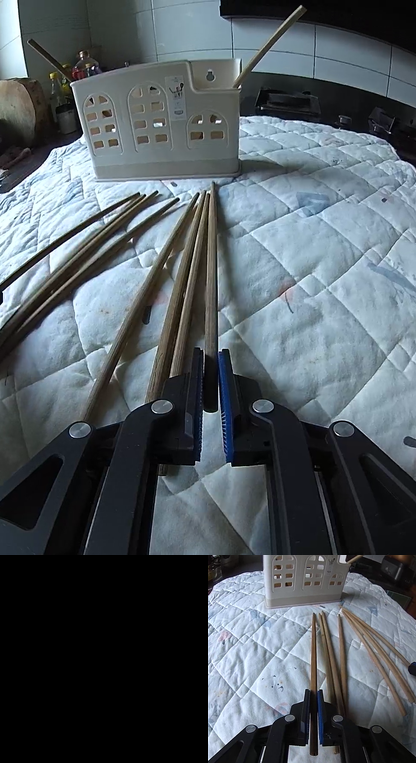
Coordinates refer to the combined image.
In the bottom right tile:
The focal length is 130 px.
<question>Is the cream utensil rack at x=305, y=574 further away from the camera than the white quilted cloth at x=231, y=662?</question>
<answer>Yes</answer>
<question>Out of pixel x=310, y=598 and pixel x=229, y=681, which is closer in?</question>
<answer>Pixel x=229, y=681</answer>
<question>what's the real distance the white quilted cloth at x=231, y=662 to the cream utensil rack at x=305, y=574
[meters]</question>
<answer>0.206 m</answer>
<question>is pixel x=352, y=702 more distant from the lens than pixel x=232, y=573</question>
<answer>No</answer>
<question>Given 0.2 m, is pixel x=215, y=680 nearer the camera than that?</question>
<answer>Yes</answer>
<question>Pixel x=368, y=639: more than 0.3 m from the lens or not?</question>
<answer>No</answer>
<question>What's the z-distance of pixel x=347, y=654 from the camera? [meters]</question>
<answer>0.194 m</answer>
